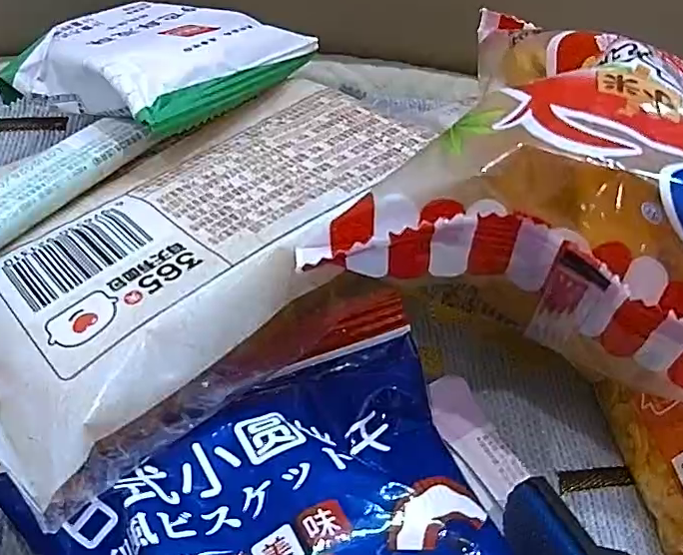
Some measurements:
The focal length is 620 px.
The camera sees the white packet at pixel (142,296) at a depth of 11.0 cm.
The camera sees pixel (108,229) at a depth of 12.2 cm.
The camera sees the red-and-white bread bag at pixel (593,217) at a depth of 10.8 cm.
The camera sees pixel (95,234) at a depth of 12.0 cm.
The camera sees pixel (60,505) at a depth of 9.4 cm.
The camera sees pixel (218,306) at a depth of 11.1 cm.
